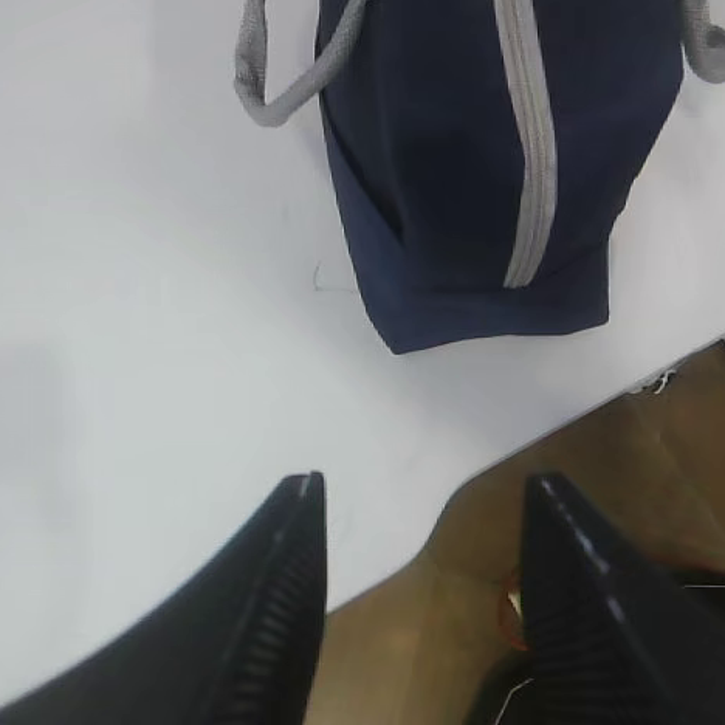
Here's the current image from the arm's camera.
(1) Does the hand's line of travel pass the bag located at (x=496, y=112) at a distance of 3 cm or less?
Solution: Nope.
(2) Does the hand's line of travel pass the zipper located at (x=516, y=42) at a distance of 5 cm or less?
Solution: Nope.
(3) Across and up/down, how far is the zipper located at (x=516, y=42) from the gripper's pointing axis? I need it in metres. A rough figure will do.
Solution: 0.03 m to the right, 0.07 m up.
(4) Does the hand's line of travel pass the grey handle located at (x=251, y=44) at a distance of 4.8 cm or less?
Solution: Nope.
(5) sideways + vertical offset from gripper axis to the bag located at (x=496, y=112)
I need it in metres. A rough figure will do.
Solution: 0.03 m to the right, 0.05 m up.
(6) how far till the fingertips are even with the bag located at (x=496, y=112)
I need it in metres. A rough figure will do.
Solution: 0.20 m.
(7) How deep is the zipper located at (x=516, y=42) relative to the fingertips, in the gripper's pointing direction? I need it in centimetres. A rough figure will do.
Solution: 20 cm.
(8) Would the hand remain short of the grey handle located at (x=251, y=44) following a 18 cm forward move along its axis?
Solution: Yep.
